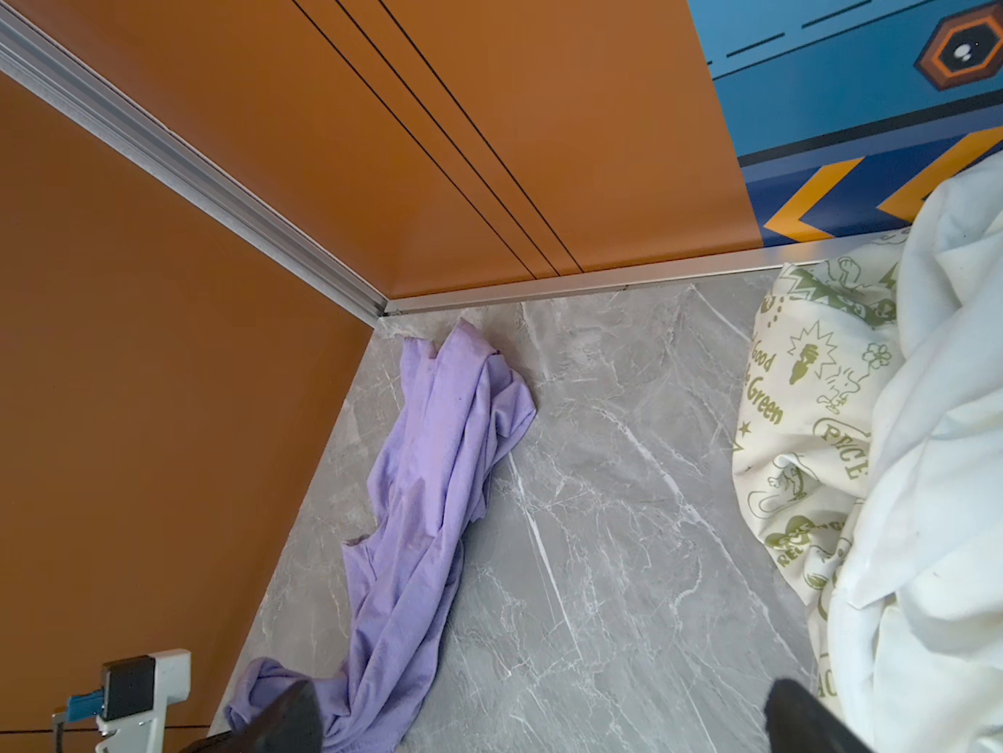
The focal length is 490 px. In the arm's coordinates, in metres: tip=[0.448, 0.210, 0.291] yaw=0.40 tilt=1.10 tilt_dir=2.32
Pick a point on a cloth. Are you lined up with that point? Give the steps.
Cloth: pixel (469, 408)
Where the gripper would land, going straight down: (796, 718)
Gap right in the picture ≈ -0.222 m
Gap up in the picture ≈ 0.249 m
Picture right, in the arm's axes = (cos(yaw), sin(yaw)) = (cos(0.40), sin(0.40)) = (0.921, 0.389)
Picture up, in the arm's axes = (-sin(yaw), cos(yaw)) = (-0.389, 0.921)
Move = gap right × picture right + gap up × picture up = -0.222 × (0.921, 0.389) + 0.249 × (-0.389, 0.921) = (-0.301, 0.143) m
Goal = tip + move = (0.448, 0.210) + (-0.301, 0.143) = (0.147, 0.353) m
Length of the move = √((-0.301)² + 0.143²) = 0.333 m
Lined up (within 0.02 m)? 0.333 ≥ 0.02, so no
